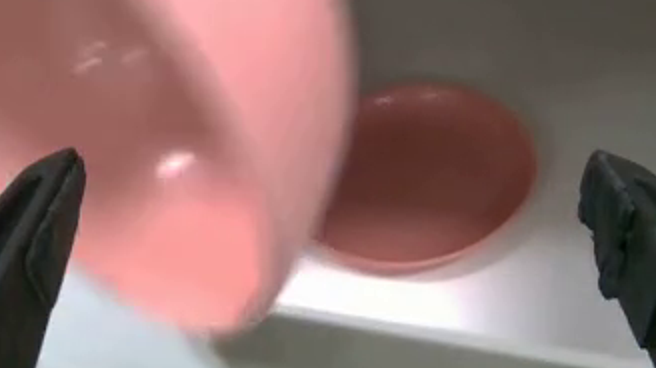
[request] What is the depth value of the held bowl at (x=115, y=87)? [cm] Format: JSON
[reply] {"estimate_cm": 23}
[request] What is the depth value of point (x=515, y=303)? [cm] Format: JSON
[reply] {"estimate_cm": 36}
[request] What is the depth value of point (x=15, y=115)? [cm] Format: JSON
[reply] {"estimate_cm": 22}
